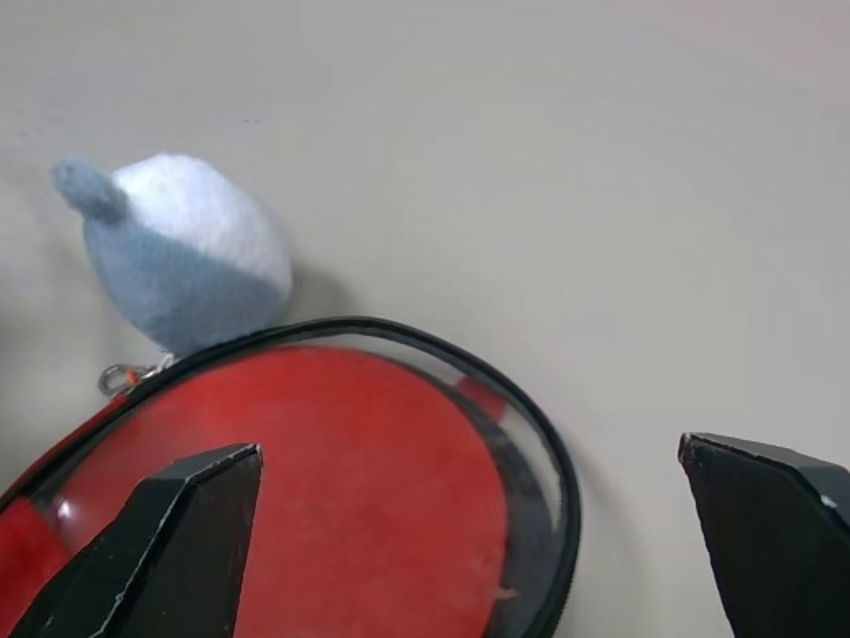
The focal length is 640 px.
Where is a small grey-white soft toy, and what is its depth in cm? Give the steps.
Pixel: (190, 260)
Endpoints: (144, 161), (227, 339)
Span in pixels = √((227 - 144)² + (339 - 161)²) = 196 px
Actual span ≈ 7.5 cm
Depth = focal length · actual span / span in pixels = 640 · 7.5 / 196 = 24.5 cm
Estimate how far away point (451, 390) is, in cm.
25.3
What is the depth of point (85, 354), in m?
0.276
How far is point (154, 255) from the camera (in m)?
0.238
